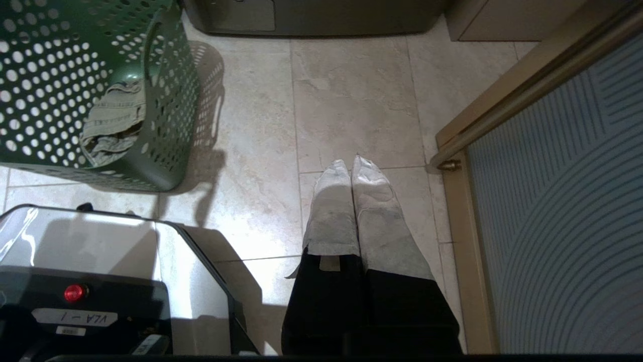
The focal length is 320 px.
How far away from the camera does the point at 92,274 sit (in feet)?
1.615

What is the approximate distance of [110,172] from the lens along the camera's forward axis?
1.660 feet

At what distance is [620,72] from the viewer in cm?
39.5

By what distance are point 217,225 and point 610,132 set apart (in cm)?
74.7

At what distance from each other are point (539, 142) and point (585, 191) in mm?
114

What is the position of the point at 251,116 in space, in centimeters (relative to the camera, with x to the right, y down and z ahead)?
(-18.9, -16.8, 84.6)

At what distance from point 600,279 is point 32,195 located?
111.8 centimetres

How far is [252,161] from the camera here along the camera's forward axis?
0.818 m

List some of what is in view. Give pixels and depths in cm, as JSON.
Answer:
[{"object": "basket", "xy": [50, 75], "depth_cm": 63.6}]

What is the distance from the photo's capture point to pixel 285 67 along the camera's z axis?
888 millimetres

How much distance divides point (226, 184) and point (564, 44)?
708 millimetres

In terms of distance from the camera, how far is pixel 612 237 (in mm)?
416

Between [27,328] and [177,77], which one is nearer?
[27,328]

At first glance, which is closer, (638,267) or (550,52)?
(638,267)

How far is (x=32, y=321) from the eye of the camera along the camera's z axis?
47.3 cm

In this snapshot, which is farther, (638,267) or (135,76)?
(135,76)

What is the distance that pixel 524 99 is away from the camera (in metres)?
0.439

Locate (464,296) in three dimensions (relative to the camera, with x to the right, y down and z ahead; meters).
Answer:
(0.345, 0.284, 0.768)
